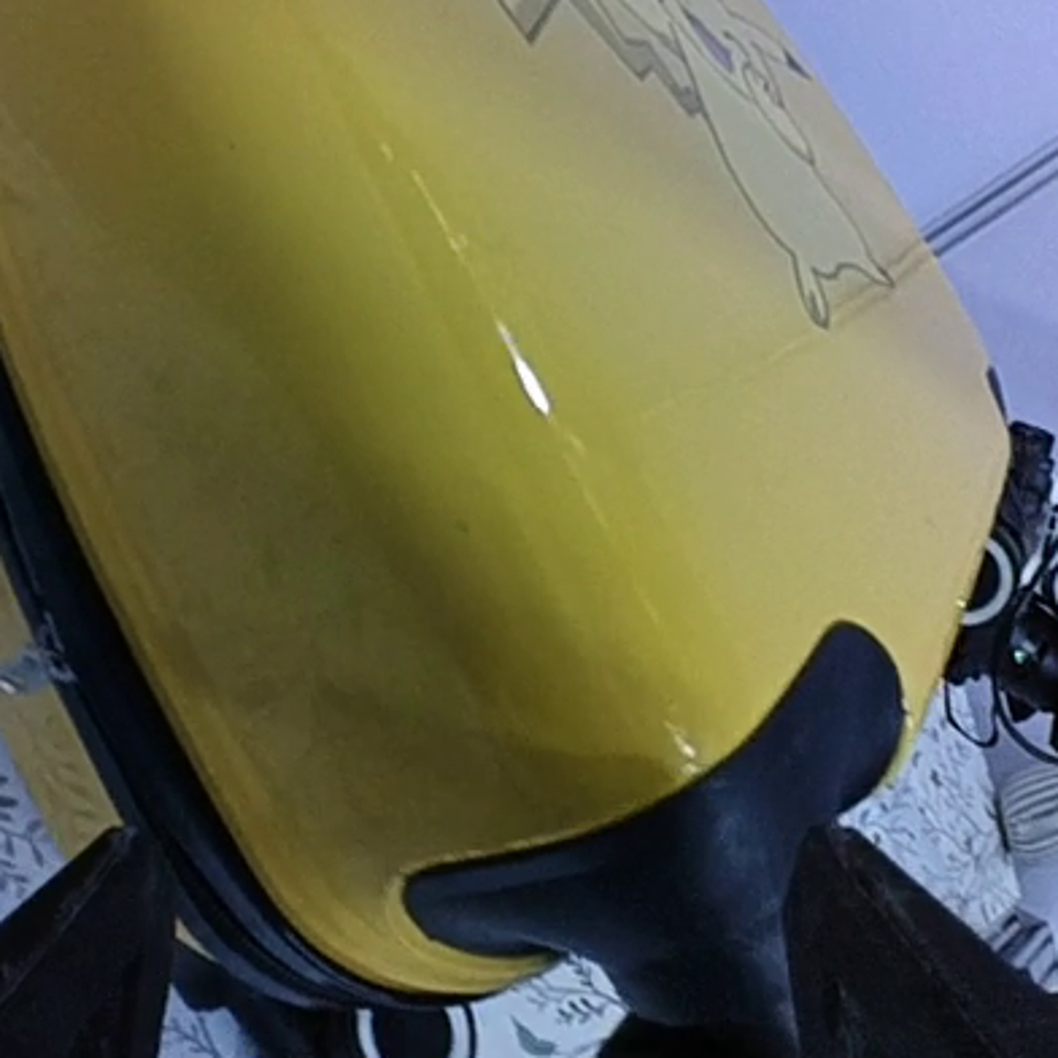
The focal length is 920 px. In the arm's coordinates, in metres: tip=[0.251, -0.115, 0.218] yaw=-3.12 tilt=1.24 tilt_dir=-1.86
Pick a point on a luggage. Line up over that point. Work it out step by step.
Luggage: at (441, 414)
Where the gripper would land: (196, 922)
Gap right in the image ≈ -0.015 m, ignoring height (the point only appears right of the landing spot because of the viewpoint)
Gap up in the image ≈ 0.053 m
Image right, in the arm's axes = (cos(yaw), sin(yaw)) = (cos(-3.12), sin(-3.12)) = (-1.000, -0.022)
Image up, in the arm's axes = (-sin(yaw), cos(yaw)) = (0.022, -1.000)
Move = gap right × image right + gap up × image up = -0.015 × (-1.000, -0.022) + 0.053 × (0.022, -1.000) = (0.016, -0.053) m
New position = tip + move = (0.251, -0.115) + (0.016, -0.053) = (0.267, -0.168) m
Distance to move = √(0.016² + (-0.053)²) = 0.055 m
Lined up already (within 0.02 m)? 0.055 ≥ 0.02, so no
